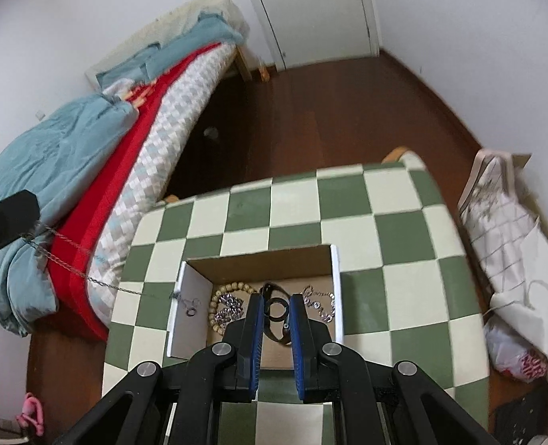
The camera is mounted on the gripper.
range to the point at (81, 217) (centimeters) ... 49.6
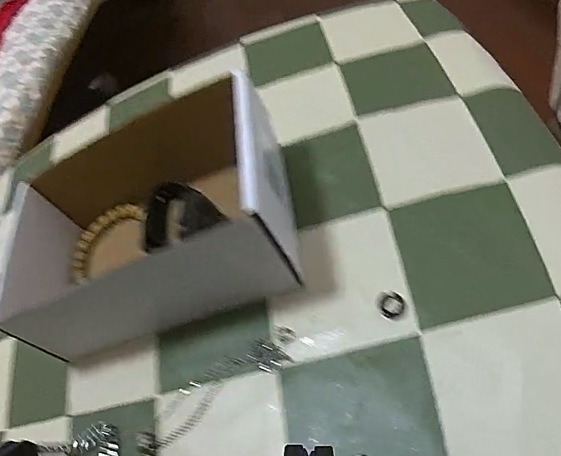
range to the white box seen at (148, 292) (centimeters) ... 23.1
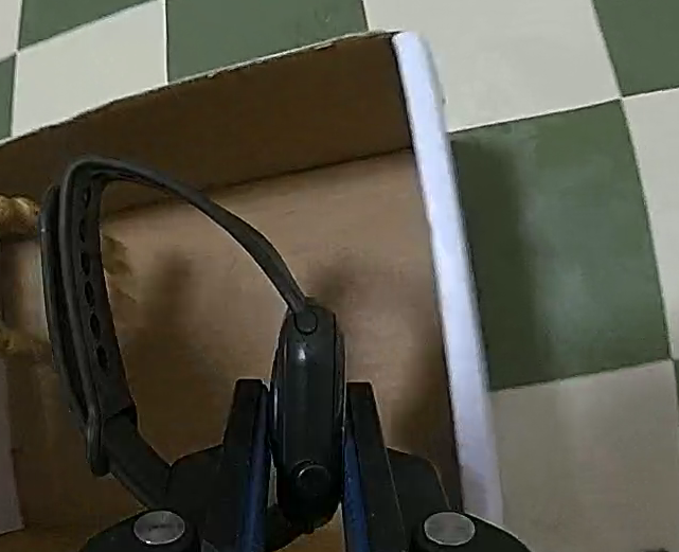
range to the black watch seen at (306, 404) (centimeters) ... 10.3
